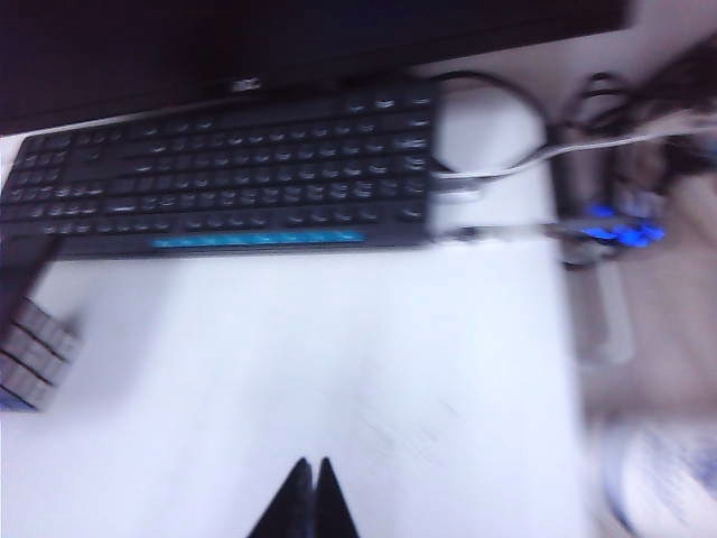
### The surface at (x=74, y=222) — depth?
The surface at (x=74, y=222) lies at roughly 0.452 meters from the camera.

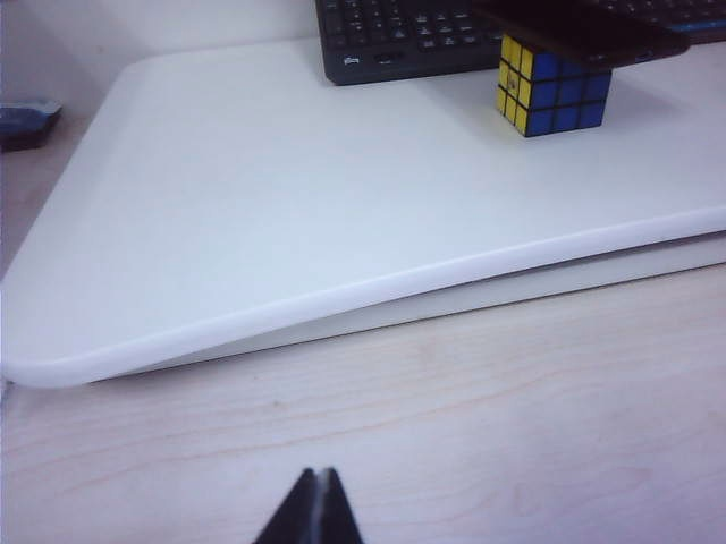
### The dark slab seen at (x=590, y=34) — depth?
The dark slab seen at (x=590, y=34) lies at roughly 0.297 meters from the camera.

